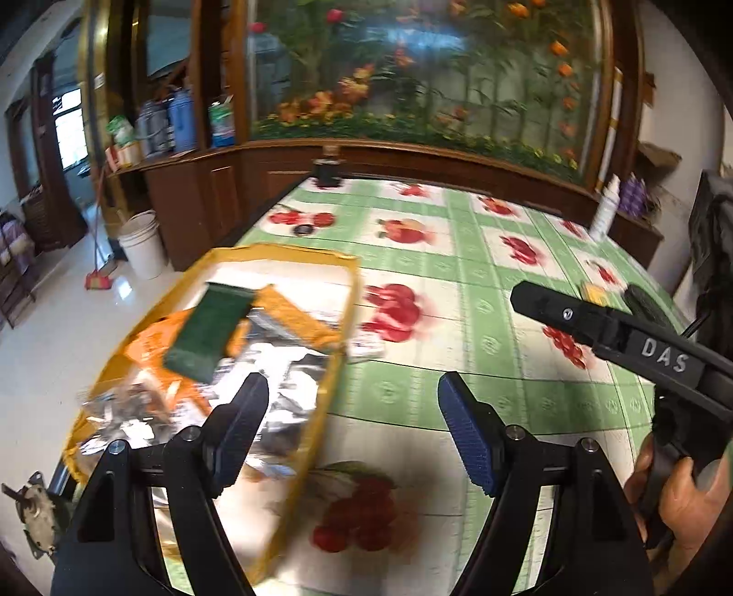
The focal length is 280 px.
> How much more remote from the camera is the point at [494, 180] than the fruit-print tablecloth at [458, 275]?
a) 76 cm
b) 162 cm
a
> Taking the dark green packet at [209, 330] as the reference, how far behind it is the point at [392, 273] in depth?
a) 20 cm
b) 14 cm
b
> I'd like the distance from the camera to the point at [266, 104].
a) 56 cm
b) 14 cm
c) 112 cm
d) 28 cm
c
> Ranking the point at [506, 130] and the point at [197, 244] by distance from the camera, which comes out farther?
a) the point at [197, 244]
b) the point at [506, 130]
a
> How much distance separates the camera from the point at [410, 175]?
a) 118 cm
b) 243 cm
a
